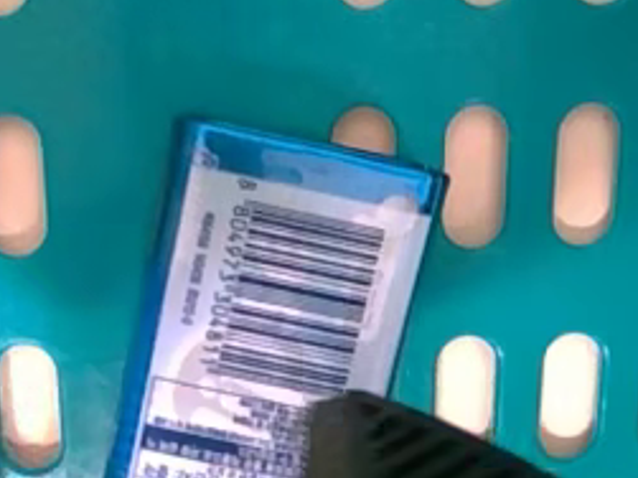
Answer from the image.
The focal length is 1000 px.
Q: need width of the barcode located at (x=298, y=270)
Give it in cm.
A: 2.1 cm
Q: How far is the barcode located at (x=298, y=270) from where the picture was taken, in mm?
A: 145 mm
